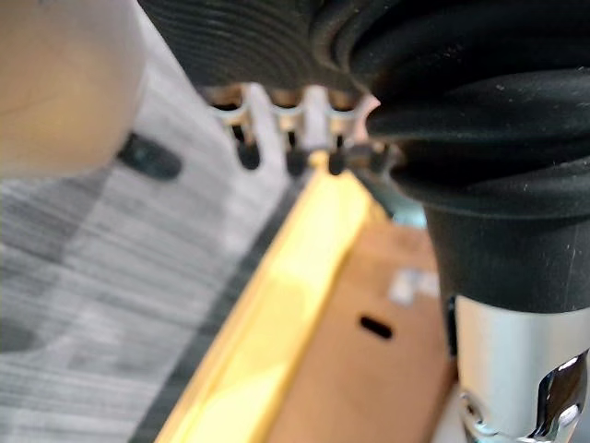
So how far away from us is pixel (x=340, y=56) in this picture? 6.8 centimeters
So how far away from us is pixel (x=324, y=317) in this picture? 61.3 centimeters
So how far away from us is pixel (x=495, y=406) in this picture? 7.7 centimeters
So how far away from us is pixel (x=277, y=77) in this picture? 9.1 centimeters
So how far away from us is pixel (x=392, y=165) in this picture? 7.4 centimeters
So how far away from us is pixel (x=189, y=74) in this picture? 9.4 centimeters
